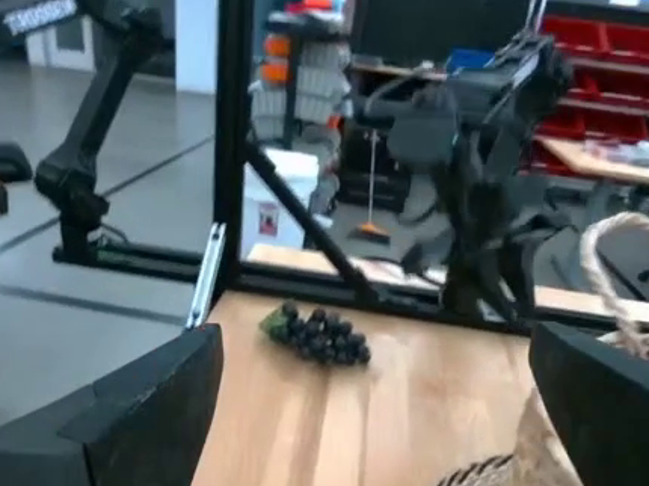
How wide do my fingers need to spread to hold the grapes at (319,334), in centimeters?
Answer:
A gripper closing on the grapes at (319,334) needs an opening of about 6.2 cm.
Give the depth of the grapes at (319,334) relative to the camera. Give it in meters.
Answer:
Looking through the camera, the grapes at (319,334) is about 0.587 m away.
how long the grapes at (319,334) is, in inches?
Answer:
Based on the photo, the length of the grapes at (319,334) is estimated at 5.4 in.
